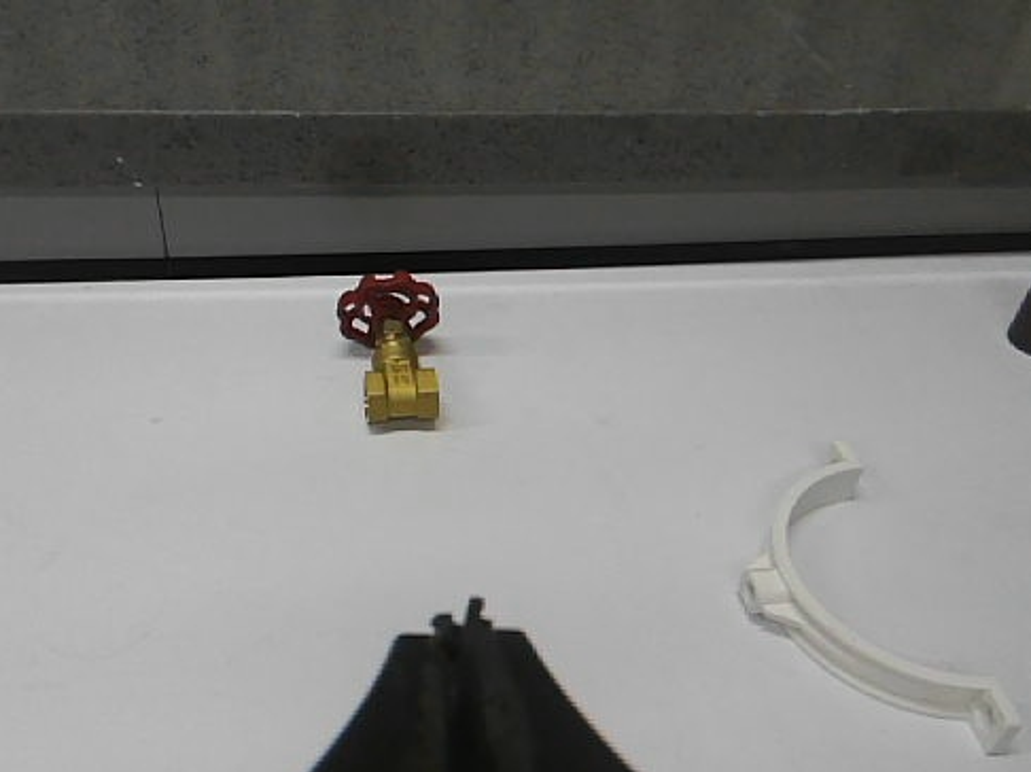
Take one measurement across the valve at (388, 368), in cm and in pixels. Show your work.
Actual size: about 7.4 cm
Endpoints: (388, 274), (388, 420)
Apparent size = 420 - 274 = 146 px
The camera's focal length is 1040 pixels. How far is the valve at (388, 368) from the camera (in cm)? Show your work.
Distance from the camera = focal length * actual size / apparent size = 1040 * 7.4 / 146 = 52.7 cm
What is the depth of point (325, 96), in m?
0.52
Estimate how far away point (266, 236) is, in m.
0.58
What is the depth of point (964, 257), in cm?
64.3
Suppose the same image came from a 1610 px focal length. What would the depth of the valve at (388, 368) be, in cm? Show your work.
Distance from the camera = focal length * actual size / apparent size = 1610 * 7.4 / 146 = 81.6 cm
